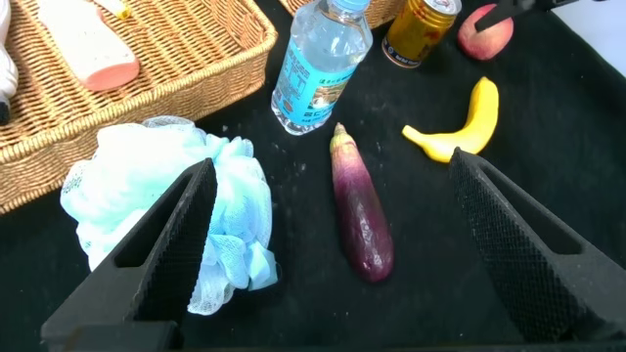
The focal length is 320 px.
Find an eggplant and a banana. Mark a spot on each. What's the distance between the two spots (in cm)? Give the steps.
Eggplant: pixel (366, 238), depth ≈ 28.4 cm
Banana: pixel (470, 138), depth ≈ 38.2 cm
Offset in the image plane ≈ 17.8 cm
Depth offset = 38.2 − 28.4 = 9.8 cm
Straight-line distance = √(offset in the image plane² + depth offset²) = √(17.8² + 9.8²) = 20.3 cm
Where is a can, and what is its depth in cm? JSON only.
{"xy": [424, 20], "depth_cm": 38.3}
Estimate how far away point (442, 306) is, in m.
0.31
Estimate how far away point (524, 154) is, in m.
0.44
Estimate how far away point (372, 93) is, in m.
0.41
